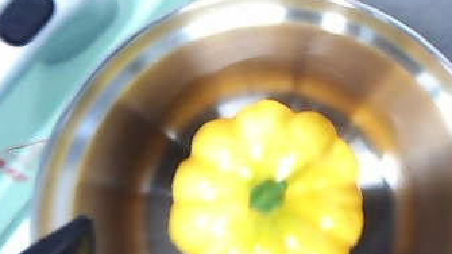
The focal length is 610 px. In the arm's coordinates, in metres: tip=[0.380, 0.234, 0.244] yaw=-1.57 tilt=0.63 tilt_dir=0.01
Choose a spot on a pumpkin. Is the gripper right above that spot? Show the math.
Pumpkin: pixel (267, 201)
Where the gripper would land: (281, 242)
Offset right in the image ≈ -0.005 m
Offset up in the image ≈ 0.014 m
Image right, in the arm's axes = (cos(yaw), sin(yaw)) = (cos(-1.57), sin(-1.57)) = (0.001, -1.000)
Image up, in the arm's axes = (-sin(yaw), cos(yaw)) = (1.000, 0.001)
Move = offset right × image right + offset up × image up = -0.005 × (0.001, -1.000) + 0.014 × (1.000, 0.001) = (0.014, 0.005) m
Target = tip + move = (0.380, 0.234) + (0.014, 0.005) = (0.394, 0.239) m
Length of the move = √(0.014² + 0.005²) = 0.015 m
Lined up (within 0.02 m)? 0.015 < 0.02, so yes
